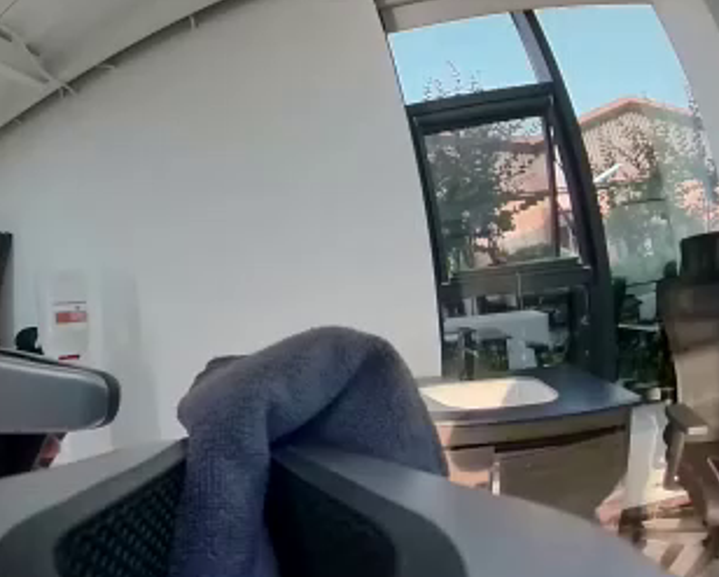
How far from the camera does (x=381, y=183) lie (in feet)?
4.85

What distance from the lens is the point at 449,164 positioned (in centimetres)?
178.6

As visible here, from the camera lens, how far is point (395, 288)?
1.47m

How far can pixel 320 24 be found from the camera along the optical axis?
1.50 metres

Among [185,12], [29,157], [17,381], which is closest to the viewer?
[17,381]

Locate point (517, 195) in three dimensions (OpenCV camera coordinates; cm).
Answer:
(79.2, -44.2, 175.3)

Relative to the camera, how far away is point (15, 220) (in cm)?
178.8

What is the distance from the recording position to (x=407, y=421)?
11.4 cm

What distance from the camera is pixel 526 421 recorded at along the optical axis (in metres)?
0.93

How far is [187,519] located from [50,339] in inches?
69.92

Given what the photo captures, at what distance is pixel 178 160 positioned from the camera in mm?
1603

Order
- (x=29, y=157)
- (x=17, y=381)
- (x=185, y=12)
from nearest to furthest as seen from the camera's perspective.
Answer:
(x=17, y=381), (x=185, y=12), (x=29, y=157)

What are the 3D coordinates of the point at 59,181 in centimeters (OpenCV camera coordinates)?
(-197.3, -73.8, 172.2)

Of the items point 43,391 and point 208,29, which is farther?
point 208,29

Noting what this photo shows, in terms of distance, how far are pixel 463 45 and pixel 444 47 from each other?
0.11 meters

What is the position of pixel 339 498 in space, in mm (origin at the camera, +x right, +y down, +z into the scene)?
(-2, 48, 76)

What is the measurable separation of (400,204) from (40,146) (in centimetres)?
258.1

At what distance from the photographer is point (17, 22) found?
3.583 ft

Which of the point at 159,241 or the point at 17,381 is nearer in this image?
the point at 17,381

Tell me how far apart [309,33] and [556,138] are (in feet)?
4.31

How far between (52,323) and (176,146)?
1136mm

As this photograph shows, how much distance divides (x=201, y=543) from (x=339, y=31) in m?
1.92
